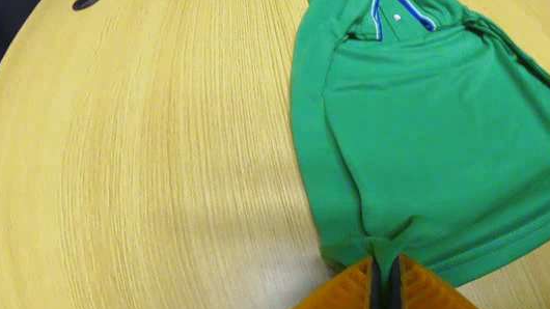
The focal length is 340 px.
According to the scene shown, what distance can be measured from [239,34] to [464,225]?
12.21 inches

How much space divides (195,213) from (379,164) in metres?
0.15

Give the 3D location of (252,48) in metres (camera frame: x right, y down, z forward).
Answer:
(-0.029, -0.124, 0.336)

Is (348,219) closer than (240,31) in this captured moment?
Yes

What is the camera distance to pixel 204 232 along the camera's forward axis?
245 mm

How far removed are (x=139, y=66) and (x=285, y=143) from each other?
0.665 ft

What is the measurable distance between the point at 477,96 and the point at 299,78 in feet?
0.58

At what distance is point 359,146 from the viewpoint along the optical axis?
0.861 feet

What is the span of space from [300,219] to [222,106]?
0.14 meters

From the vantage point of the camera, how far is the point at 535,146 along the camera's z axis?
237mm

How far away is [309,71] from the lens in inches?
11.95

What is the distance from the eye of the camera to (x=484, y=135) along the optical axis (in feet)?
0.83

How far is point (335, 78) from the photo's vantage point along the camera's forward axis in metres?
0.30

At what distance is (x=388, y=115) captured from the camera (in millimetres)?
275

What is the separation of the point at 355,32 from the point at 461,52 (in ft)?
0.40

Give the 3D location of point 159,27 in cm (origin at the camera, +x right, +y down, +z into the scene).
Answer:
(-15.8, -16.9, 37.4)

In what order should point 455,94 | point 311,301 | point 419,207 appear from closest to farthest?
point 311,301
point 419,207
point 455,94

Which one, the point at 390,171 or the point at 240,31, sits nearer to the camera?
the point at 390,171

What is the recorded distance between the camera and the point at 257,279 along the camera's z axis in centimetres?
22.3

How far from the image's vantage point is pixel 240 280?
0.735 feet

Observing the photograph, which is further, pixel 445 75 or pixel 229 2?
pixel 229 2

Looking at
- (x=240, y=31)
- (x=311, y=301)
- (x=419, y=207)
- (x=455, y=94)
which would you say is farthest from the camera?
(x=240, y=31)

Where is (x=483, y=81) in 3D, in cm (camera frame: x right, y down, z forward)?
(20.8, -8.6, 28.2)
